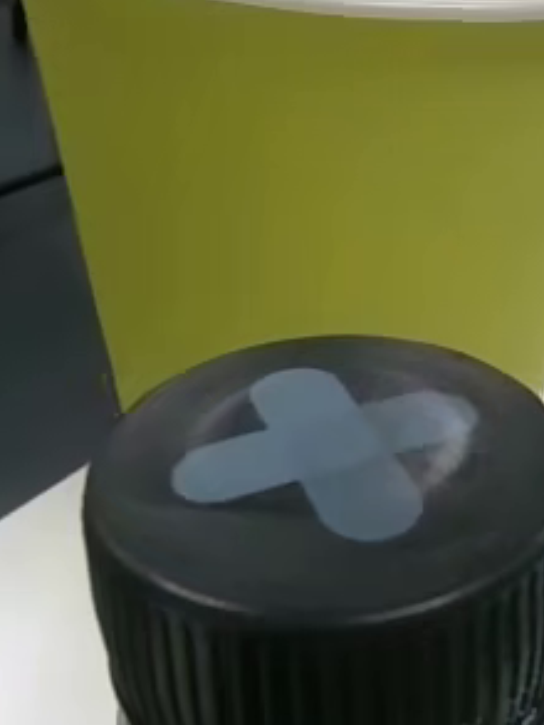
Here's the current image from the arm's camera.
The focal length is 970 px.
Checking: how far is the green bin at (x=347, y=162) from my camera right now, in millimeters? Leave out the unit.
252

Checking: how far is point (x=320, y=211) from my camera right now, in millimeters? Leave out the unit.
263

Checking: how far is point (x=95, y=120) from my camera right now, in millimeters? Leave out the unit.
282

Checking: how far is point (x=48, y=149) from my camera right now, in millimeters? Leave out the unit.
2415

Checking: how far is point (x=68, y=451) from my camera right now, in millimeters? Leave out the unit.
1554

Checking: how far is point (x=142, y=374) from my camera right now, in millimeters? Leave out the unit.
345

